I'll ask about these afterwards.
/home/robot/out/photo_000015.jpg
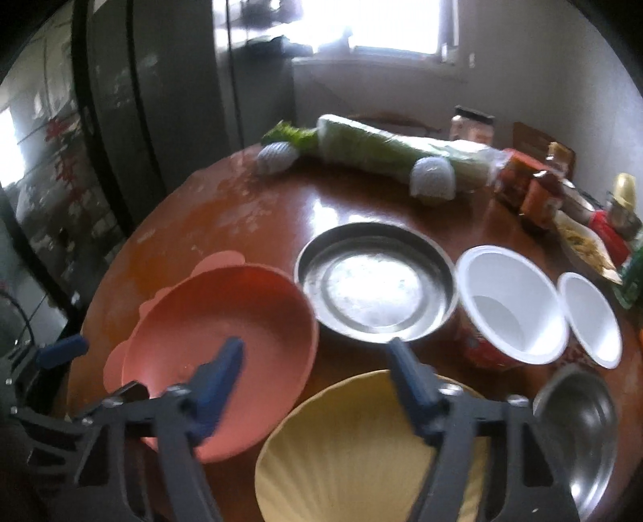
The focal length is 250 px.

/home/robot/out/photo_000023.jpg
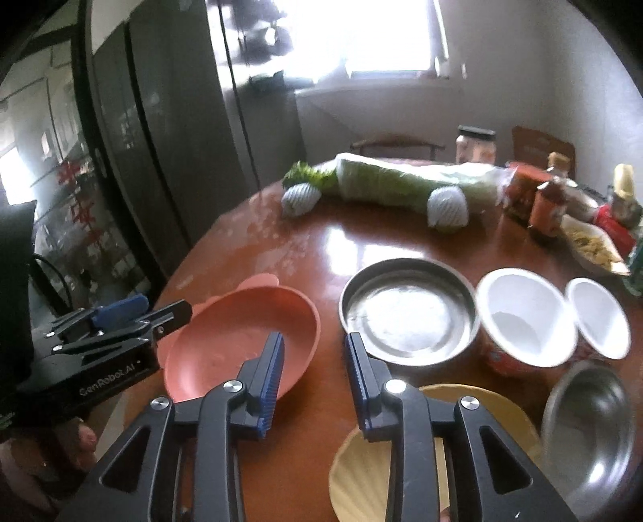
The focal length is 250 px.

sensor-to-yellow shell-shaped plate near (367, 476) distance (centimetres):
12.4
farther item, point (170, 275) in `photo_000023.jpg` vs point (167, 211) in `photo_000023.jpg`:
point (170, 275) in `photo_000023.jpg`
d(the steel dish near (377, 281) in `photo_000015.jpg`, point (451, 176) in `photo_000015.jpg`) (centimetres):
18.8
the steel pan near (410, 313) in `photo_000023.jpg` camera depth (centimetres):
23.8
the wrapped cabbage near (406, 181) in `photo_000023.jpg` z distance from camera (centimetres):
35.1
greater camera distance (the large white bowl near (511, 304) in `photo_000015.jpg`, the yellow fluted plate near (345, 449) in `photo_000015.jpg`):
large white bowl
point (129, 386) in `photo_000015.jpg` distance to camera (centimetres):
9.9
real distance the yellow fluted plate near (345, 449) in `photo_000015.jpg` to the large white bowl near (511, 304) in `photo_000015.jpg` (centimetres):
18.9
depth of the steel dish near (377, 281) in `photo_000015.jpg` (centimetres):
22.0
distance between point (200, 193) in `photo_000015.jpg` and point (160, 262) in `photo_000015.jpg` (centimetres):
16.5
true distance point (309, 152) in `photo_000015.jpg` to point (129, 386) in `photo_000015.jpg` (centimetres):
40.6
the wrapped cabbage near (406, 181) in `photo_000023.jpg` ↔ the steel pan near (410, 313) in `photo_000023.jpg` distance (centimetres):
22.3
